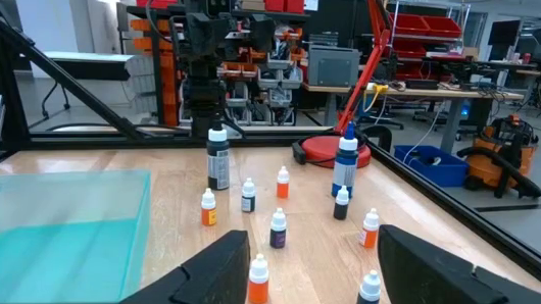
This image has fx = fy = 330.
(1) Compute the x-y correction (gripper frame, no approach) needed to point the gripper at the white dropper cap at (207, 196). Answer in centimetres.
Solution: Left by 10.8 cm, down by 11.3 cm
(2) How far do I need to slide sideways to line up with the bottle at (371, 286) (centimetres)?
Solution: Right by 6.6 cm
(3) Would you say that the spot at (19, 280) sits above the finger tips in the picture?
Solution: No
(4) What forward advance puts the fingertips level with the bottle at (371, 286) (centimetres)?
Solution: 14.3 cm
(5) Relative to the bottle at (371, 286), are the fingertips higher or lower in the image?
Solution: Higher
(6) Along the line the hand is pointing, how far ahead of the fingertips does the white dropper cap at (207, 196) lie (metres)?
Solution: 0.295 m
